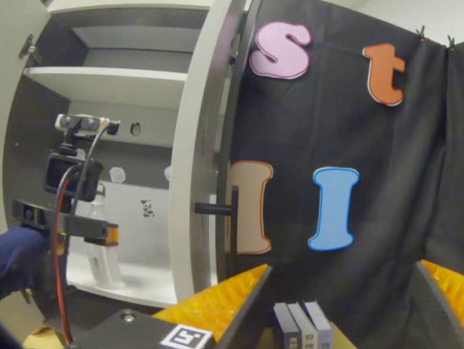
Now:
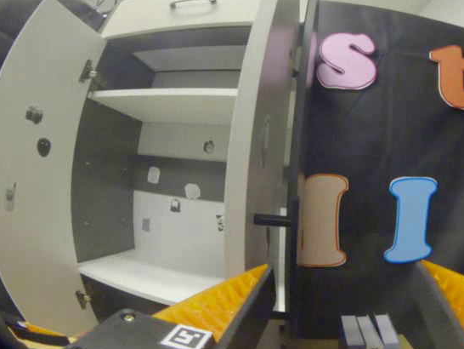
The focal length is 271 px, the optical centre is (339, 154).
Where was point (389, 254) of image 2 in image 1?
[313, 242]
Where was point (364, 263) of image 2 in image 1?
[288, 250]
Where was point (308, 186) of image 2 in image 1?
[233, 173]
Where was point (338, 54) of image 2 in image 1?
[274, 42]
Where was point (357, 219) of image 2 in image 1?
[281, 207]
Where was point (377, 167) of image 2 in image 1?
[302, 156]
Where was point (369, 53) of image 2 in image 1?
[304, 44]
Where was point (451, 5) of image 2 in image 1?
[391, 5]
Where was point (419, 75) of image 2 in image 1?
[350, 69]
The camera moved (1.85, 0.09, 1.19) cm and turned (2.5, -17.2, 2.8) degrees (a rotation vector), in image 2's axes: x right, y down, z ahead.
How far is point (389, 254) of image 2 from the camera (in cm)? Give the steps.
Same point in image 1: (313, 242)
Lens distortion: too large to triangulate
Depth by eye ~ 78.1 cm
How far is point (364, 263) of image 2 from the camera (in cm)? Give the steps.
Same point in image 1: (288, 250)
Lens distortion: too large to triangulate
Depth by eye ~ 77.7 cm
